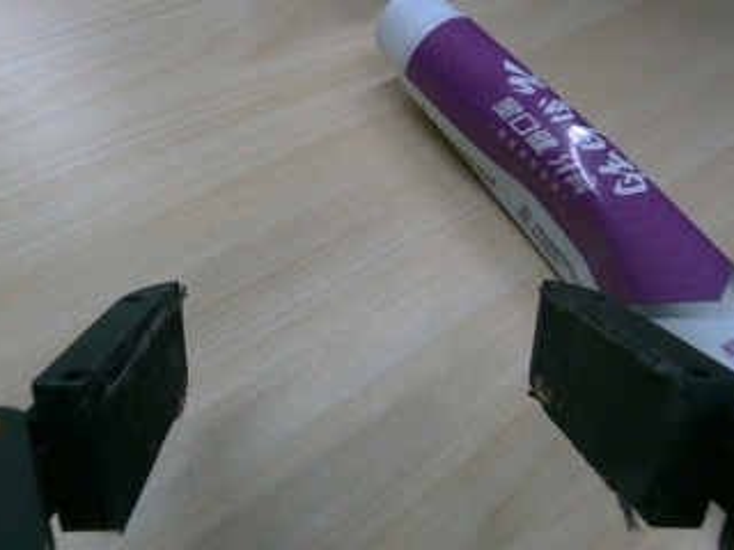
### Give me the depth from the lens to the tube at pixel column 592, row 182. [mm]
About 132 millimeters.

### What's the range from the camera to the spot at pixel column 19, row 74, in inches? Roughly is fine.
About 7 inches.

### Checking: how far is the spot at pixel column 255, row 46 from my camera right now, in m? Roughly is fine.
About 0.20 meters.

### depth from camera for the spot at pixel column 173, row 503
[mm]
About 102 millimeters.

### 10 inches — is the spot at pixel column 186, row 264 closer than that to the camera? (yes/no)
Yes.

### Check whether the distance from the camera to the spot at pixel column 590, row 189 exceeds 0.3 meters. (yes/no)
No.

